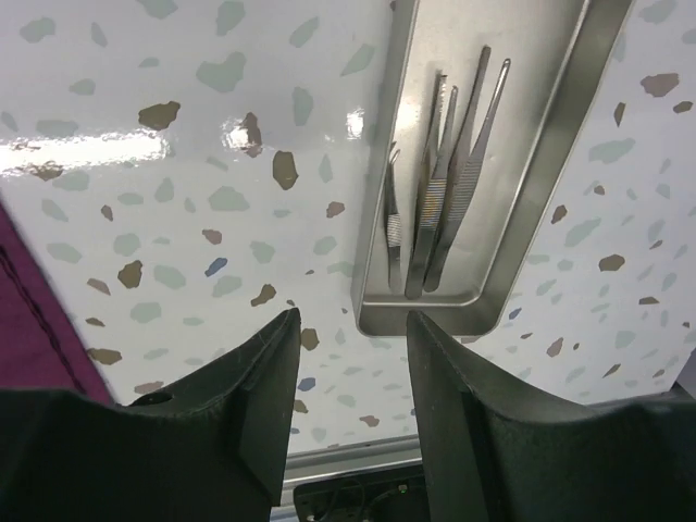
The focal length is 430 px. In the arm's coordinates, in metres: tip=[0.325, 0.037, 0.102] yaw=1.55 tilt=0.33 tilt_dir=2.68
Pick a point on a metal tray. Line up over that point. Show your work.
Metal tray: pixel (557, 42)
Going straight down, the gripper lands at: (328, 204)
Gap right in the picture: about 0.108 m
Gap up in the picture: about 0.076 m
Picture right, in the arm's axes = (cos(yaw), sin(yaw)) = (cos(1.55), sin(1.55)) = (0.021, 1.000)
Picture up, in the arm's axes = (-sin(yaw), cos(yaw)) = (-1.000, 0.021)
Move = gap right * picture right + gap up * picture up = 0.108 * (0.021, 1.000) + 0.076 * (-1.000, 0.021) = (-0.074, 0.110) m
Goal = tip + move = (0.325, 0.037) + (-0.074, 0.110) = (0.251, 0.147) m
Length of the move = sqrt((-0.074)^2 + 0.110^2) = 0.133 m
Lined up already (within 0.02 m)? 0.133 >= 0.02, so no
